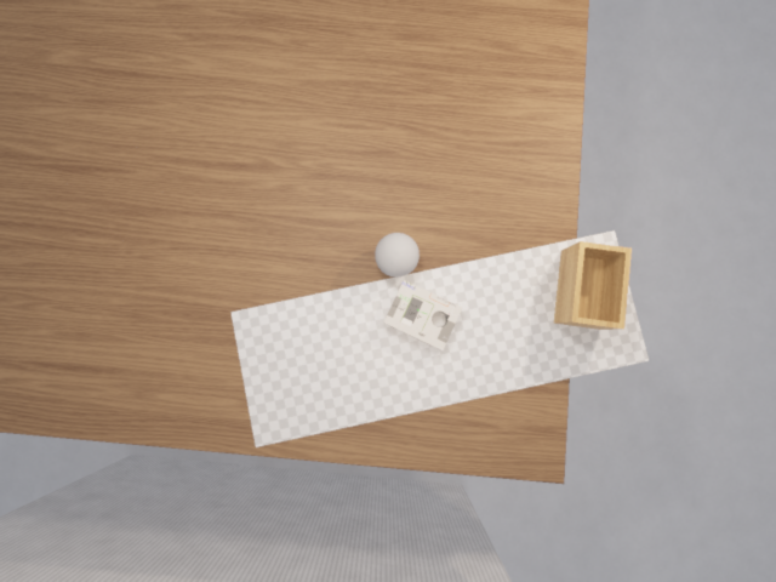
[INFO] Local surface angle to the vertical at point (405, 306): 90 deg
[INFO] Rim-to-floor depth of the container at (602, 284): 6cm
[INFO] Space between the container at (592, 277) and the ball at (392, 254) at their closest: 22cm
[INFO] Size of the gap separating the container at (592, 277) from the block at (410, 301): 15cm
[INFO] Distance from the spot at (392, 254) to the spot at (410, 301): 8cm
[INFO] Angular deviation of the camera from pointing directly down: 5 deg
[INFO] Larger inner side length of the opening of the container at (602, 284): 10cm
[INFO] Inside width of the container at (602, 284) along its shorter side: 6cm
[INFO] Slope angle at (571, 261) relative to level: 90 deg
